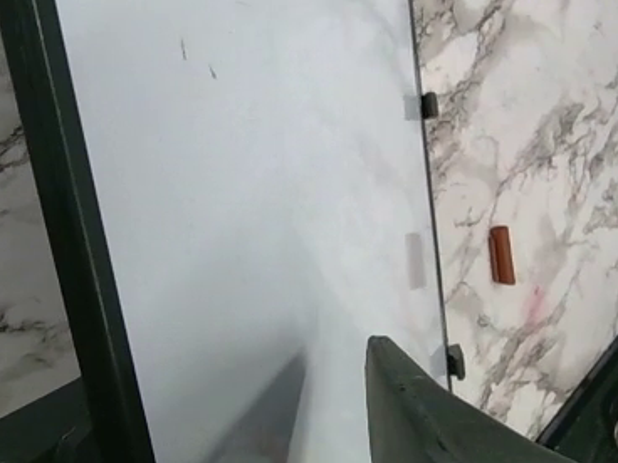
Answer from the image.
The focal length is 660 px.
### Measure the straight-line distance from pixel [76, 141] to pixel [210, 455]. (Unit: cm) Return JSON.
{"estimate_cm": 6.3}

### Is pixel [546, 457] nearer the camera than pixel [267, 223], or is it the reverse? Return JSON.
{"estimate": "pixel [546, 457]"}

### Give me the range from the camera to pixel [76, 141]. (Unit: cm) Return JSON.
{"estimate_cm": 9.4}

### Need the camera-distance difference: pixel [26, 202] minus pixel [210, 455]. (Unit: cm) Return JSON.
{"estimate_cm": 13.0}

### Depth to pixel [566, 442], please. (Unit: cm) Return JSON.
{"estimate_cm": 53.5}

